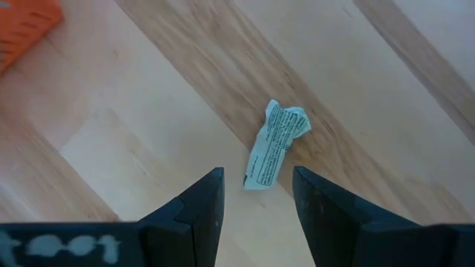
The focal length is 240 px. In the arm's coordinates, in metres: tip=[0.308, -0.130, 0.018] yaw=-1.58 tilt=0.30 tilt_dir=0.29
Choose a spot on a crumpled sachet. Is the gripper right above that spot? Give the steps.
Crumpled sachet: pixel (276, 144)
Where the gripper would land: (261, 170)
Gap right in the picture ≈ 0.007 m
Gap up in the picture ≈ 0.013 m
Picture right, in the arm's axes = (cos(yaw), sin(yaw)) = (cos(-1.58), sin(-1.58)) = (-0.009, -1.000)
Picture up, in the arm's axes = (-sin(yaw), cos(yaw)) = (1.000, -0.009)
Move = gap right * picture right + gap up * picture up = 0.007 * (-0.009, -1.000) + 0.013 * (1.000, -0.009) = (0.013, -0.007) m
Goal = tip + move = (0.308, -0.130) + (0.013, -0.007) = (0.321, -0.137) m
Distance to move = sqrt(0.013^2 + (-0.007)^2) = 0.015 m
Lined up (within 0.02 m)? 0.015 < 0.02, so yes
